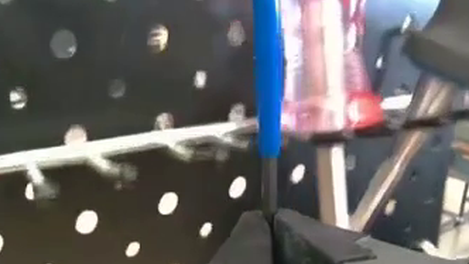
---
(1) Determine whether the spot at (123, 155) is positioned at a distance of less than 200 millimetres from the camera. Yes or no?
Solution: Yes.
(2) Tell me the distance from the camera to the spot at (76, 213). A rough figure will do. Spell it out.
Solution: One hundred twenty-nine millimetres.
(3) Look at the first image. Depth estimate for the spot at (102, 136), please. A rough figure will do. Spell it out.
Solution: One hundred twenty-eight millimetres.
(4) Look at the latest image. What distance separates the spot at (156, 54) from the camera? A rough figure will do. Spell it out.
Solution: One hundred thirty-two millimetres.
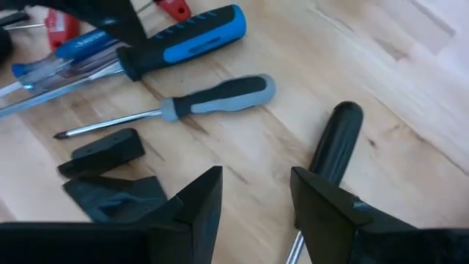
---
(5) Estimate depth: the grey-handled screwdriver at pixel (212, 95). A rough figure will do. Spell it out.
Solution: Two hundred five millimetres.
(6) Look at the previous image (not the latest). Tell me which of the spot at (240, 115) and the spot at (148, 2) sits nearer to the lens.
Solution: The spot at (148, 2).
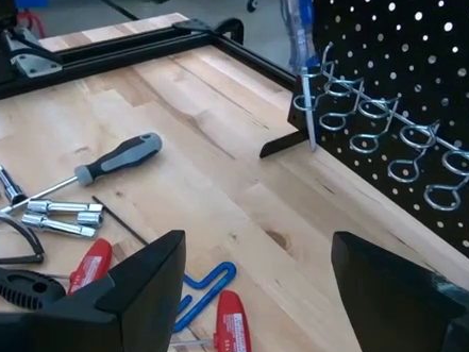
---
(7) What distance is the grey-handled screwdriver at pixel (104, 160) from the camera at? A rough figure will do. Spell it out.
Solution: Three hundred seventy-six millimetres.
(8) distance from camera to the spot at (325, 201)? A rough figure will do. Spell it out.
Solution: Three hundred seventy-nine millimetres.
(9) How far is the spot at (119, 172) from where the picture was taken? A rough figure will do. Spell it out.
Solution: Three hundred ninety-three millimetres.
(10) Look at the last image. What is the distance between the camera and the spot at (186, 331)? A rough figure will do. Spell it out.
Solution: Two hundred sixty-five millimetres.
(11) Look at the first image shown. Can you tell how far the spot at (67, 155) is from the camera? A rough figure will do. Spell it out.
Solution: One hundred twenty-four millimetres.
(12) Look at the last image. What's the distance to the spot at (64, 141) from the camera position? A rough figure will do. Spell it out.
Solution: Four hundred twenty-eight millimetres.
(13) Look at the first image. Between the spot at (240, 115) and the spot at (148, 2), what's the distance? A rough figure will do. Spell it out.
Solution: Forty-six millimetres.
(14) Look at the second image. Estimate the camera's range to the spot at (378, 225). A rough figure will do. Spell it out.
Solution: Fifty-eight millimetres.
